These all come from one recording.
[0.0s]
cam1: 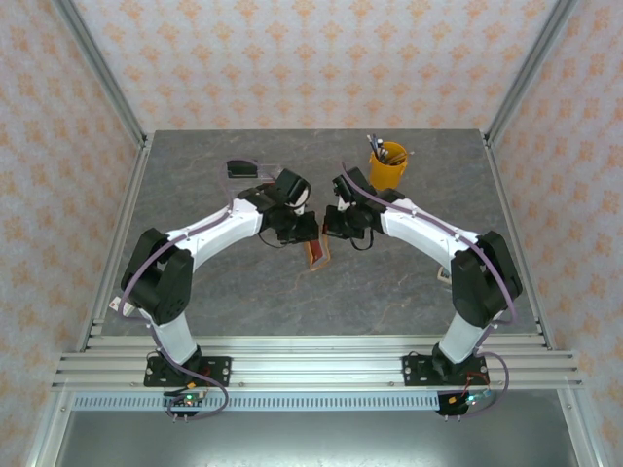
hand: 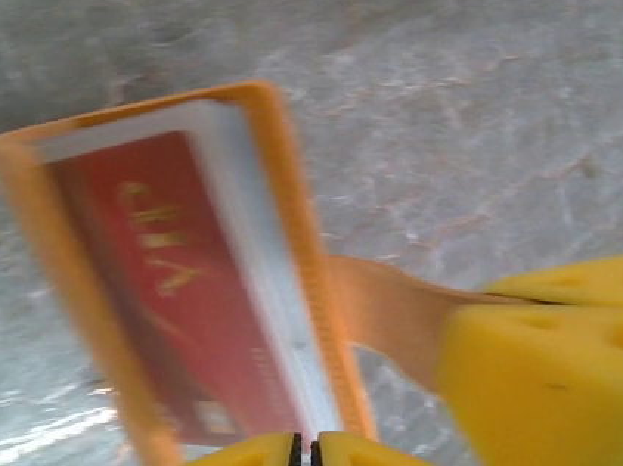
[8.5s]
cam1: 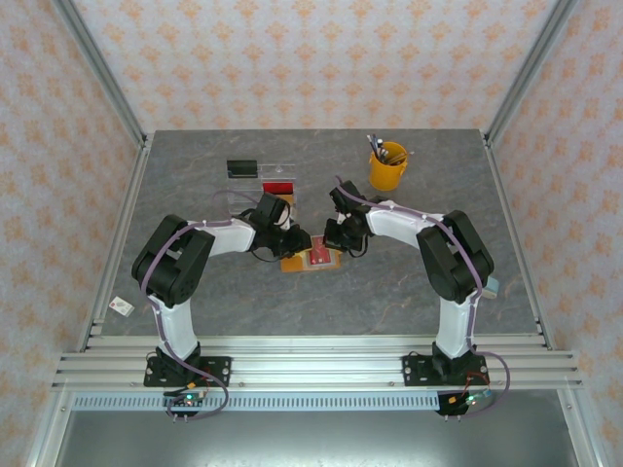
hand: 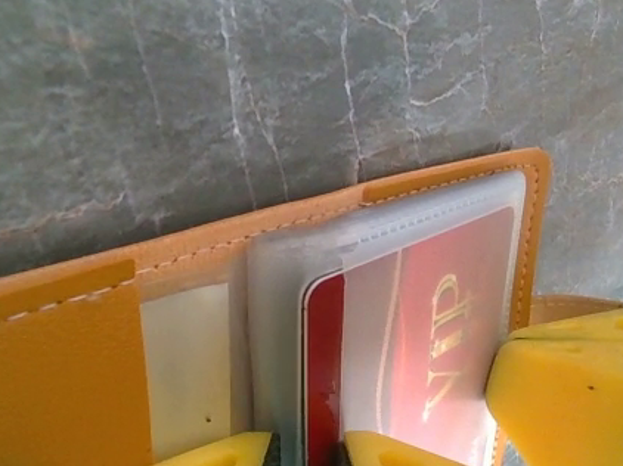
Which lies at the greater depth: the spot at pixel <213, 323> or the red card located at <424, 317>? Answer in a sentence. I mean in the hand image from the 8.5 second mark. Of the spot at pixel <213, 323> and the red card located at <424, 317>, the one with the larger depth is the red card located at <424, 317>.
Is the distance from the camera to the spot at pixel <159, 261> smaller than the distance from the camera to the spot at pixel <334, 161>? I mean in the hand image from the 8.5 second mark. Yes
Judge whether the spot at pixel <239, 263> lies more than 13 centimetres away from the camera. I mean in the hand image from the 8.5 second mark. No
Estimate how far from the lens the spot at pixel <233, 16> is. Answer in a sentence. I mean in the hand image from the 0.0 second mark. Seen from the camera, the spot at pixel <233, 16> lies at a depth of 17.2 centimetres.
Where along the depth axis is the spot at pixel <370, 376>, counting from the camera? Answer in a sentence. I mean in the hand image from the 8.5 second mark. The spot at pixel <370, 376> has a depth from the camera of 9.6 centimetres.
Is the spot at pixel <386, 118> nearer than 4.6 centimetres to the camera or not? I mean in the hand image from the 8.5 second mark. No
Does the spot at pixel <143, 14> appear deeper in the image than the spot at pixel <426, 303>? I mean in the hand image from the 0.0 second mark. Yes
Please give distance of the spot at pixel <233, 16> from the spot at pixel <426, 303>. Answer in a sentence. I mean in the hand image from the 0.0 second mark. The segment joining the spot at pixel <233, 16> and the spot at pixel <426, 303> has a length of 11.2 centimetres.
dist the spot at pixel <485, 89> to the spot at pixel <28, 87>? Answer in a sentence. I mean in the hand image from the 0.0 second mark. The Euclidean distance from the spot at pixel <485, 89> to the spot at pixel <28, 87> measures 16.1 centimetres.
